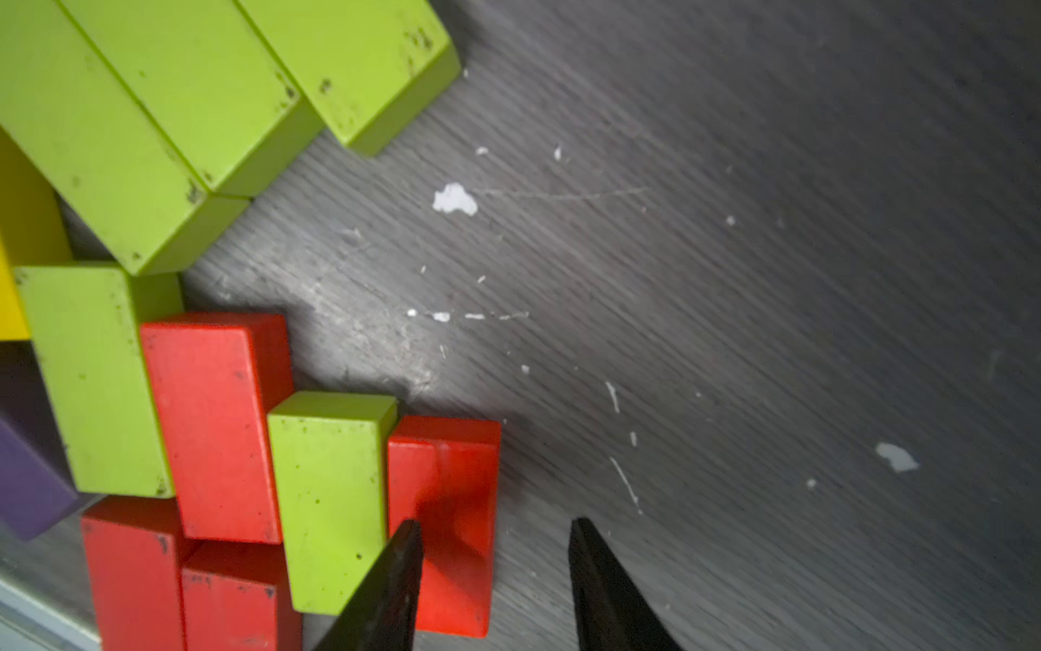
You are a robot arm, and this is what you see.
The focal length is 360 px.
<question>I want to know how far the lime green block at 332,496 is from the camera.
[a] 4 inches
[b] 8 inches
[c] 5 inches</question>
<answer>[a]</answer>
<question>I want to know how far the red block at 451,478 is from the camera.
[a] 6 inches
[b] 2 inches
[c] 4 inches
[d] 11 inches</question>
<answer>[c]</answer>
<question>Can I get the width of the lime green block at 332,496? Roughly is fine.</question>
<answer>1 inch.</answer>
